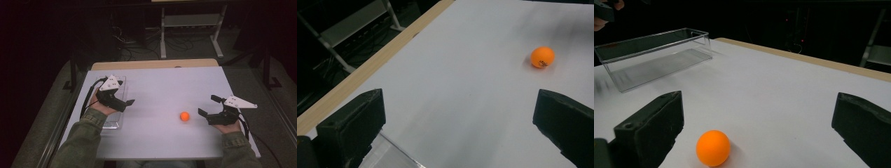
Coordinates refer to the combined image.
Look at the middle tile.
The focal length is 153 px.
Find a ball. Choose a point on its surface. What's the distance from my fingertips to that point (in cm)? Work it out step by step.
Where the fingertips would meet: at (458, 94), depth ≈ 11.4 cm
Ball: at (543, 57), depth ≈ 28.0 cm
Forward = object depth - fingertip depth = 28.0 - 11.4 = 16.6 cm
Right of the fingertips ≈ 17.1 cm
Down from the fingertips ≈ -5.6 cm
Total distance = √(forward² + right² + down²) = √(16.6² + 17.1² + (-5.6)²) = 24.5 cm
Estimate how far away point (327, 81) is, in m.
1.207
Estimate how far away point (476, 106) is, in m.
0.280
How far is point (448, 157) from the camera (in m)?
0.234
